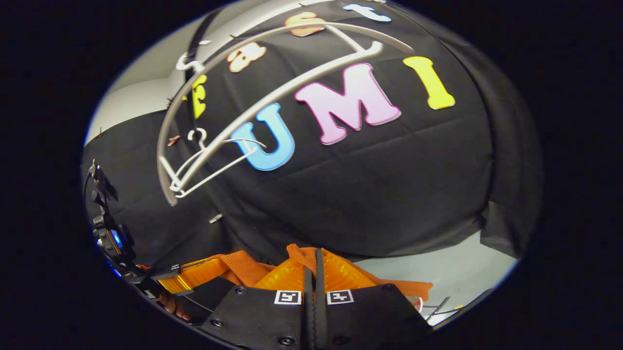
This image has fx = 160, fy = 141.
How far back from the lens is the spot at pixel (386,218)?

70.9 cm

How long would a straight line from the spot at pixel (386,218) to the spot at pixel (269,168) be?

65.0 cm

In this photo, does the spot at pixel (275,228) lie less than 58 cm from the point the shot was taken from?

No

